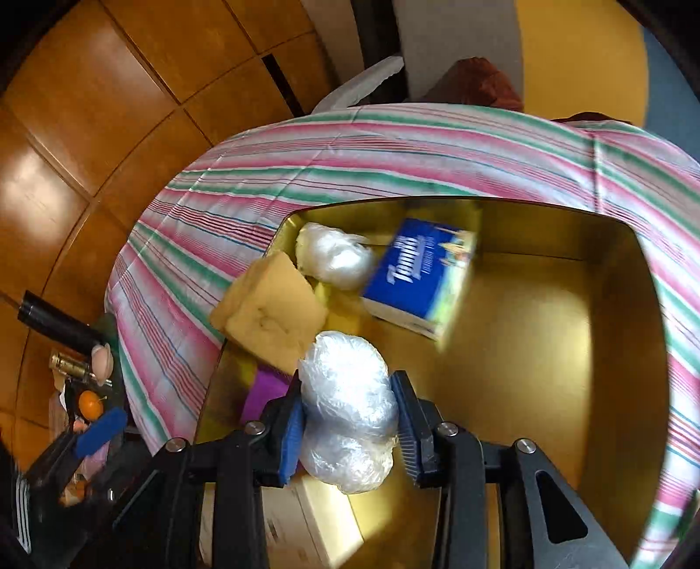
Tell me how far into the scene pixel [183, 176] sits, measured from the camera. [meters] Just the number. 0.538
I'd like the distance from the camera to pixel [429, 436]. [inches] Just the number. 2.9
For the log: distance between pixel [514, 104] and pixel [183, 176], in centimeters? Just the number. 85.1
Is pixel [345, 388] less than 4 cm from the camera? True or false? false
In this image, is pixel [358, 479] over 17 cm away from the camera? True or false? false
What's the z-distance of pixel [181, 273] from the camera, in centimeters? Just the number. 32.2
